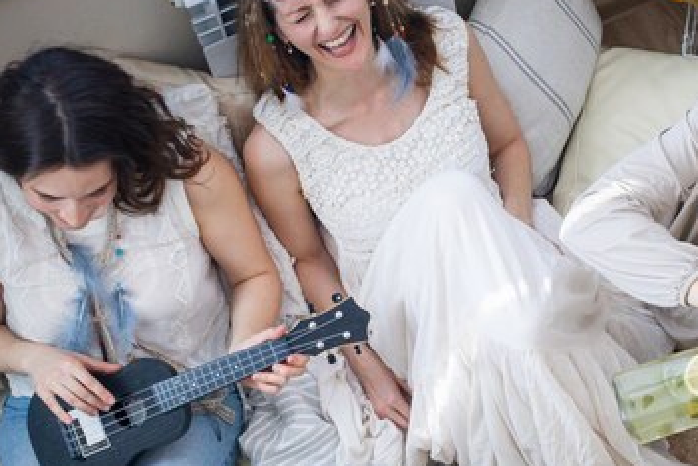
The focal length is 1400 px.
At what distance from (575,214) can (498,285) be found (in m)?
0.21

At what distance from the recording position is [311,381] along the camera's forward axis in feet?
7.80

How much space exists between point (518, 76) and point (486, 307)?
58 centimetres

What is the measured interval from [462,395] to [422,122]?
45cm

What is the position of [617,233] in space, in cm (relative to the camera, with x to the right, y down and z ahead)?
(36, 0, 189)

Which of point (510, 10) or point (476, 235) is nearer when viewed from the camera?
point (476, 235)

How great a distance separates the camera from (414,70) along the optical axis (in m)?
2.29

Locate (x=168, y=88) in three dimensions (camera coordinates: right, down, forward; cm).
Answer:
(-30, -24, 238)

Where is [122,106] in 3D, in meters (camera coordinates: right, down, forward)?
(-0.32, -0.18, 2.04)

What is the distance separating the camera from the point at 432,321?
2.16 meters

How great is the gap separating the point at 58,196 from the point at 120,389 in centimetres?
33

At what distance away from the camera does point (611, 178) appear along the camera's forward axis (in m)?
1.97

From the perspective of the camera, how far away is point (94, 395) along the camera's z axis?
6.94ft

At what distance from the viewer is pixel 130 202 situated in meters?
2.12

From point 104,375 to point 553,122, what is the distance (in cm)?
93

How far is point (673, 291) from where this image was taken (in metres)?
1.84

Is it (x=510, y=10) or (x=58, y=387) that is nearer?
(x=58, y=387)

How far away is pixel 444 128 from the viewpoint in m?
2.29

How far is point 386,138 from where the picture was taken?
90.3 inches

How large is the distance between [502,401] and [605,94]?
730mm
